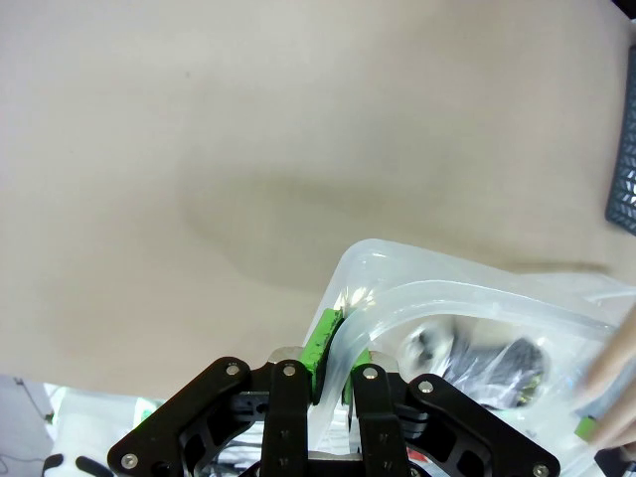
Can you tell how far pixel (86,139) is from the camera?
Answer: 0.252 m from the camera.
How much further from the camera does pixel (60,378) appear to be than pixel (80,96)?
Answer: 0.086 m behind.
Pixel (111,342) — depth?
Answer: Estimated at 0.323 m.
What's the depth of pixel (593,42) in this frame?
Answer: Roughly 0.311 m from the viewpoint.
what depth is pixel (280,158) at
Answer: About 0.296 m.
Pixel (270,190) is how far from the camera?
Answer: Pixel (270,190) sits about 0.304 m away.
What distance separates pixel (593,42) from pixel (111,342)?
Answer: The distance is about 0.676 m.
